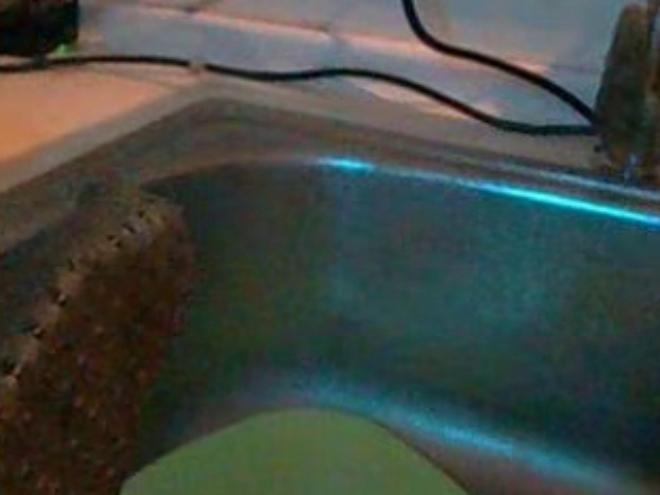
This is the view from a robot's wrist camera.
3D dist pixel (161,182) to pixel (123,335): 0.370 meters
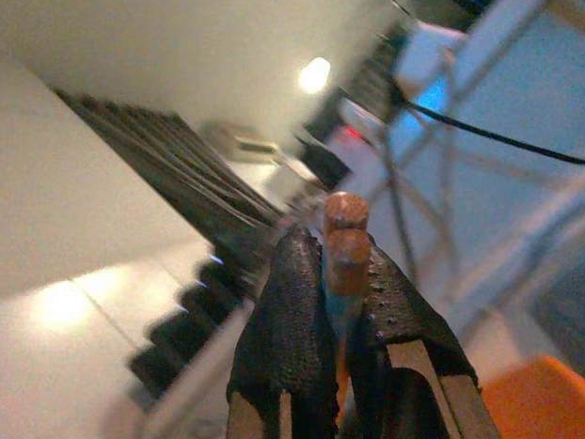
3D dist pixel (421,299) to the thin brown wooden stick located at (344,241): 0.021 meters
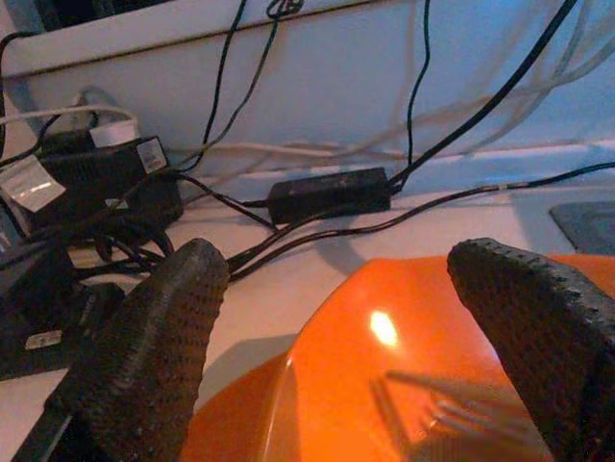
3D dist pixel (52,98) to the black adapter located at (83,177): 0.185 meters
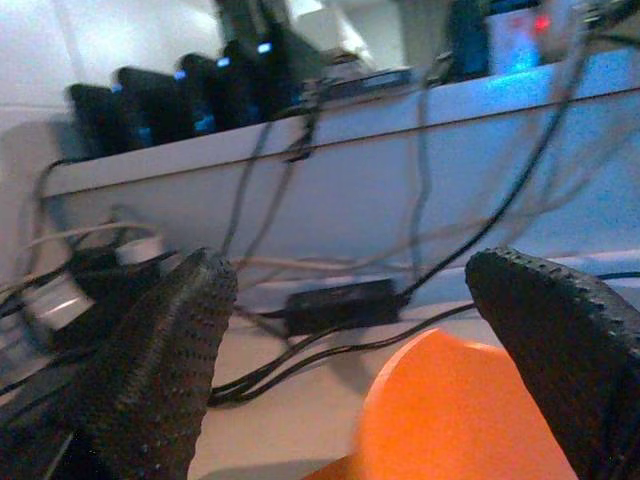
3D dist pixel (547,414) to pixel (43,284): 0.503 meters
